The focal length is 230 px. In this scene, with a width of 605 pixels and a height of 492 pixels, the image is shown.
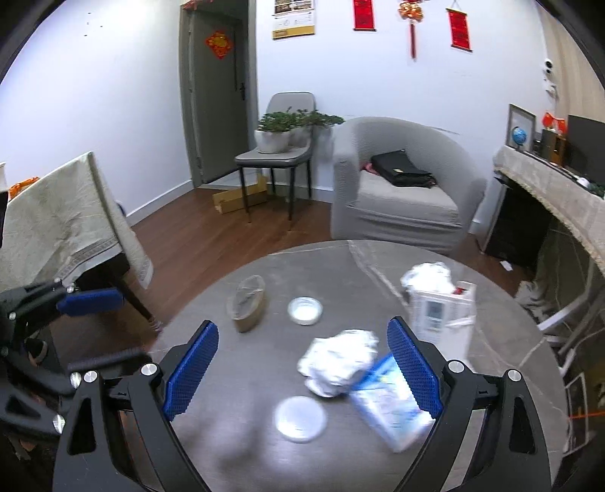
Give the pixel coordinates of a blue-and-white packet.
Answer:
[390,409]

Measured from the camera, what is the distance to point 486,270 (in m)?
1.042

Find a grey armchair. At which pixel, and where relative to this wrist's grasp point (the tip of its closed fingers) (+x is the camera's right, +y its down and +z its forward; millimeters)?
[401,197], offset (416, -280, 768)

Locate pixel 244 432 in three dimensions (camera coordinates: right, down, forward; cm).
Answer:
(-4.5, 13.7, 13.7)

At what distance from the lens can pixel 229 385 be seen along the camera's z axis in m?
0.171

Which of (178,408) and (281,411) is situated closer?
(178,408)

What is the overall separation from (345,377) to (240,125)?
2.899 metres

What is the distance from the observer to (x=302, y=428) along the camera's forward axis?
132 mm

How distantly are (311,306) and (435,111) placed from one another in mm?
1484

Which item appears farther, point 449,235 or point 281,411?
point 449,235

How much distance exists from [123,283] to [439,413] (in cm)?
85.4

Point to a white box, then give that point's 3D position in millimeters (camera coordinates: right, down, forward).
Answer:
(441,314), at (108, 46, 153)

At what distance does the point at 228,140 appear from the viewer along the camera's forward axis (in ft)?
7.660

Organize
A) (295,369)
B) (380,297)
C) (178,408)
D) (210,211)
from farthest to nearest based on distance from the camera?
(210,211)
(380,297)
(295,369)
(178,408)

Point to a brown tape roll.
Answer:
(248,303)

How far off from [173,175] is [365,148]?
5.709 feet

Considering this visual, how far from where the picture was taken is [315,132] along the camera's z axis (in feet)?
4.549

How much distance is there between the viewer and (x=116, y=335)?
28.84 inches

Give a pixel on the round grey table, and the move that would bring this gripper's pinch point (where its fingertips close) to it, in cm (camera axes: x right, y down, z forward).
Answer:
(378, 257), offset (10.6, -3.3, 18.4)

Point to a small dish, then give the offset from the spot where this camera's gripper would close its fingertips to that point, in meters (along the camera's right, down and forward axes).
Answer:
(305,310), offset (0.002, 0.020, 0.102)

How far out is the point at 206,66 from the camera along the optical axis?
63.16 inches

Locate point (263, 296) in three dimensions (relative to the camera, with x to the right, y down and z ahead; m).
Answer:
(-0.042, 0.045, 0.250)

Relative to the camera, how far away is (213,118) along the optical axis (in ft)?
6.559
